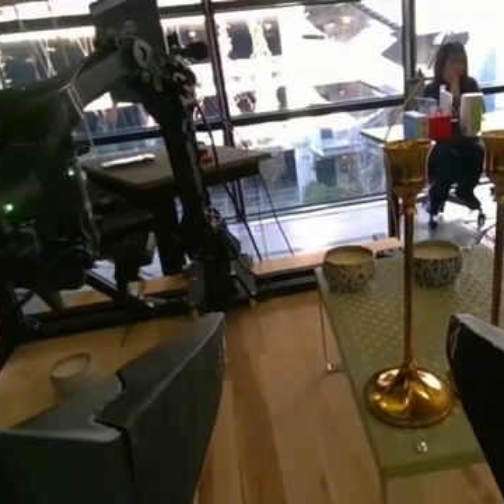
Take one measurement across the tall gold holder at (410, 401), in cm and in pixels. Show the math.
True size ~ 19.6 cm
Opposite edges: (409, 140), (409, 427)
Size in pixels = 427 - 140 = 287 px
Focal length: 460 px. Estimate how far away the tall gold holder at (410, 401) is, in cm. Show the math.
Depth = focal length * true size / size in pixels = 460 * 19.6 / 287 = 31.4 cm
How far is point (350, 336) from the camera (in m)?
0.44
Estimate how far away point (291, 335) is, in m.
0.73
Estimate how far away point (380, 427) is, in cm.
32.3
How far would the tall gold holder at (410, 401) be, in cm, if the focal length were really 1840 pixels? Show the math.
Depth = focal length * true size / size in pixels = 1840 * 19.6 / 287 = 125.7 cm
